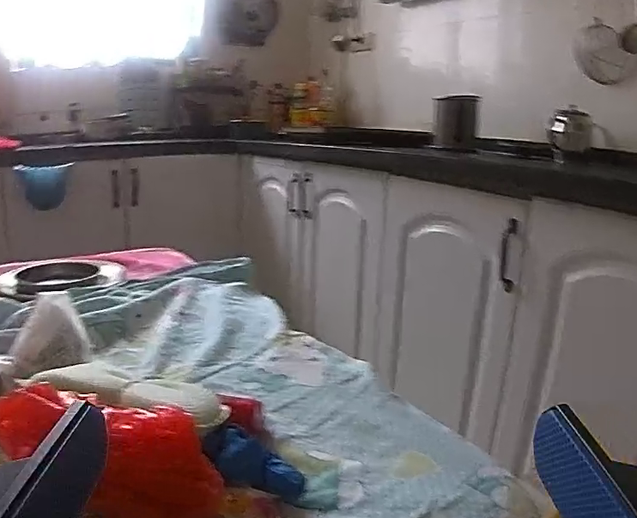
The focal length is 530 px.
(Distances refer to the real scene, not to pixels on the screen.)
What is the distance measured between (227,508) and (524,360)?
28.88 inches

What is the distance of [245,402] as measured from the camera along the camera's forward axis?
0.379m

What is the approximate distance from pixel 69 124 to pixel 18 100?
26.2 centimetres

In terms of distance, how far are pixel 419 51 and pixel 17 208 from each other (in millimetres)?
1515

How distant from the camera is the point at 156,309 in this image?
1.999 ft

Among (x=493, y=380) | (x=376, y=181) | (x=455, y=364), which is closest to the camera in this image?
(x=493, y=380)

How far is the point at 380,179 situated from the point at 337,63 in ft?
4.288

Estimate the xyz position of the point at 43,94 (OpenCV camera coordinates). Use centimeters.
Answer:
(-117.5, -70.6, 195.7)

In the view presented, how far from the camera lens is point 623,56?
3.683 feet

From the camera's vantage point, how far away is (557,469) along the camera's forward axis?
96 millimetres

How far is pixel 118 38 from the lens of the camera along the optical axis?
207.2 cm

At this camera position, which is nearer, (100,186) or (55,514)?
(55,514)

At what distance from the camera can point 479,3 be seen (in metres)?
1.538

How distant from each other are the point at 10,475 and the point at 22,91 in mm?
2320

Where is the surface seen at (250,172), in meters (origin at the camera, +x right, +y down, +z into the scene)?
(-0.240, -0.305, 1.828)

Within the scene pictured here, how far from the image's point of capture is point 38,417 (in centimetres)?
25.0

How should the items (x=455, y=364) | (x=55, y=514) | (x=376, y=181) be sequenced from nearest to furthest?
1. (x=55, y=514)
2. (x=455, y=364)
3. (x=376, y=181)

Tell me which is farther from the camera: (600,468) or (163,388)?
(163,388)

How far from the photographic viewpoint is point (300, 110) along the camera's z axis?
7.147 feet

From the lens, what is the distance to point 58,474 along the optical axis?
0.279 feet

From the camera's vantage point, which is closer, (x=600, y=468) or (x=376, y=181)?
(x=600, y=468)

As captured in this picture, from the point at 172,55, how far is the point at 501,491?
2.301 meters

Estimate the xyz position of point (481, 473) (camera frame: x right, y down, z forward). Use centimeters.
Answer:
(11.7, 15.4, 34.4)
